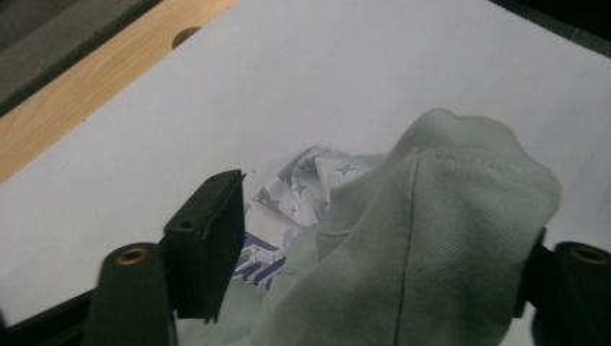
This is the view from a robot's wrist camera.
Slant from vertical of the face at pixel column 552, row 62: 90 deg
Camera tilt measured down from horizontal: 68 deg
